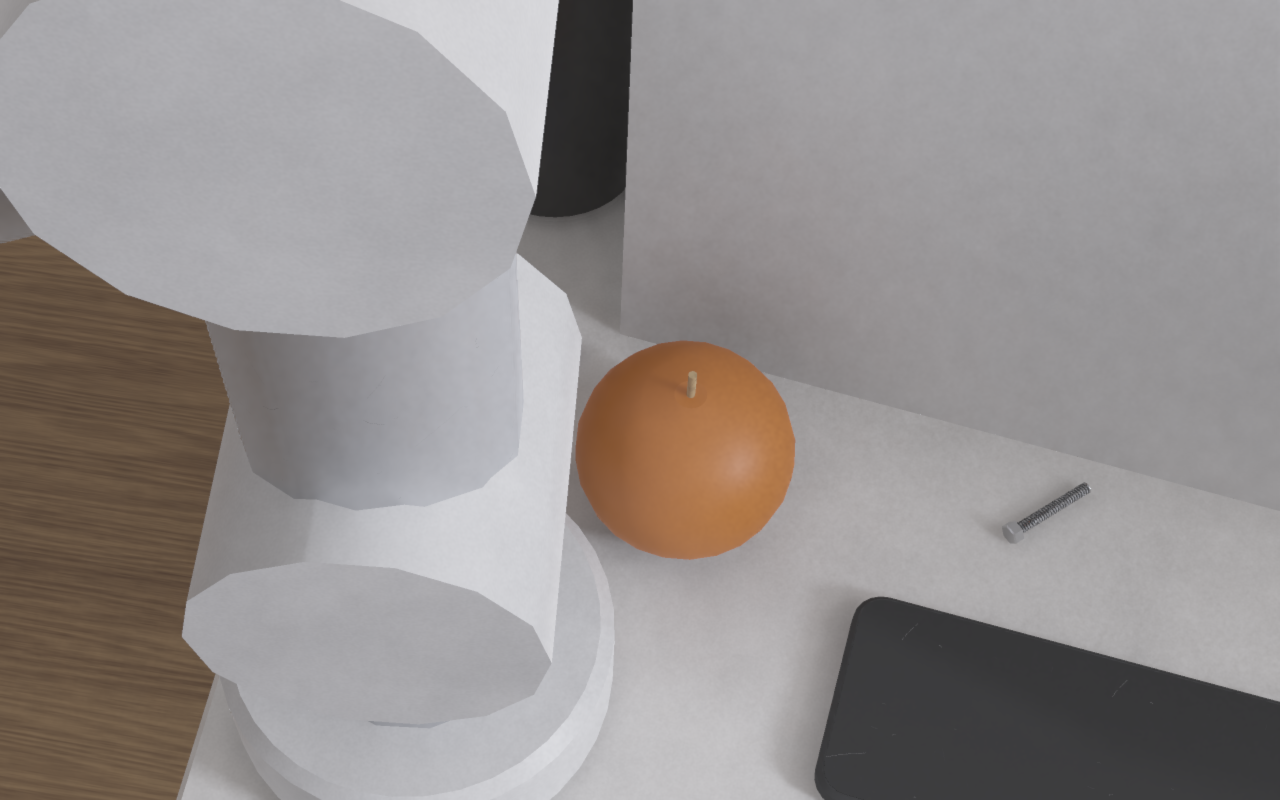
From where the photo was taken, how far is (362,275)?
0.970ft

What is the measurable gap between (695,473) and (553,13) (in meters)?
0.24

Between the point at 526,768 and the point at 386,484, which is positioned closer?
the point at 386,484

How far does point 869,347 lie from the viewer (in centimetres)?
57.1

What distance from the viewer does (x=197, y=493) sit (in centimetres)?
147.9

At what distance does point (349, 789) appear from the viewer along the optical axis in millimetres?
480

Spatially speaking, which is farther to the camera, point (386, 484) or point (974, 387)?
point (974, 387)

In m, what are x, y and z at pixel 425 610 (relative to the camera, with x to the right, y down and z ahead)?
(-0.047, 0.047, 0.398)

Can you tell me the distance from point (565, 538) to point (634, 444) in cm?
3.5

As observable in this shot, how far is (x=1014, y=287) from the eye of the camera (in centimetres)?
52.7

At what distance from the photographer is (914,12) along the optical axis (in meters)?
0.45

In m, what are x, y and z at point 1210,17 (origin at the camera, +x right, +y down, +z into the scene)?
(0.135, -0.091, 0.427)

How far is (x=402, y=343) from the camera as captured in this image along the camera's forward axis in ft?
1.12

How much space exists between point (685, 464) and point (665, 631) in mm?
62

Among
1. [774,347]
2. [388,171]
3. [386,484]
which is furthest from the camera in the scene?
[774,347]

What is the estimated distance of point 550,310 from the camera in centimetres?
44.4

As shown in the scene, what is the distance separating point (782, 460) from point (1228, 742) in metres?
0.15
